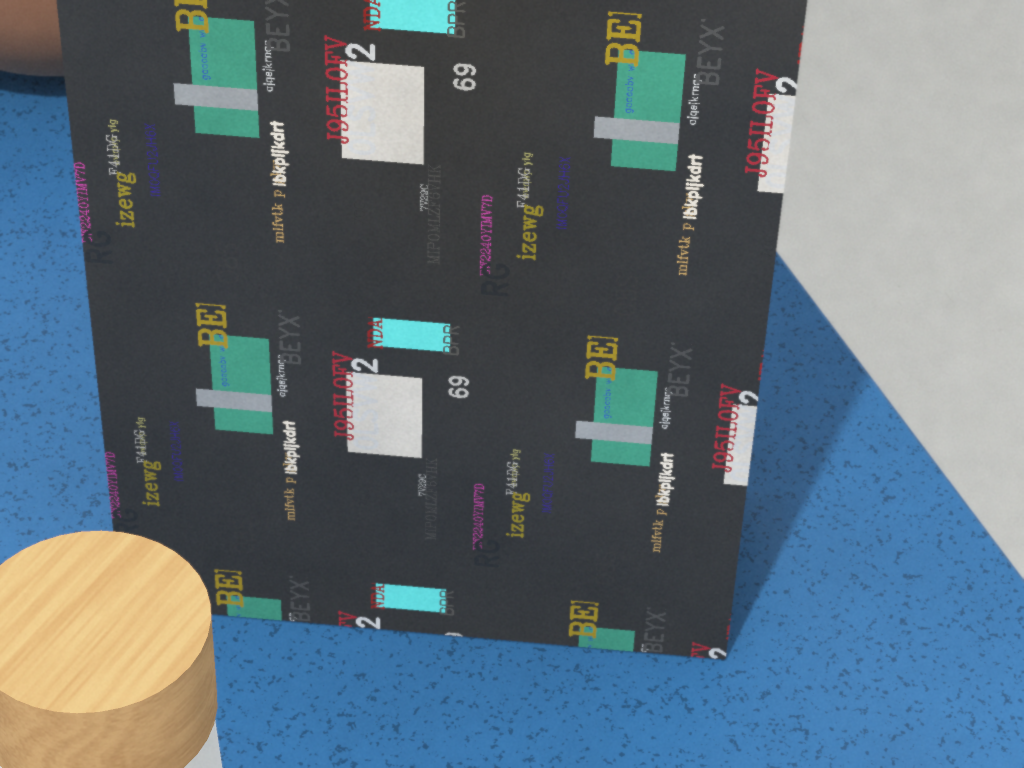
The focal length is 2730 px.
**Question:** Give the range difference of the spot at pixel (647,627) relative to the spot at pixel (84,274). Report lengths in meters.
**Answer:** -0.10 m.

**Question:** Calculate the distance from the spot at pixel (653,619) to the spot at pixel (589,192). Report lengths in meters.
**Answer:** 0.13 m.

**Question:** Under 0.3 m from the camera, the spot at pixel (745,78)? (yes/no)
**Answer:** No.

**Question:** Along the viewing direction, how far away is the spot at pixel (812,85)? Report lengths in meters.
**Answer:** 2.21 m.

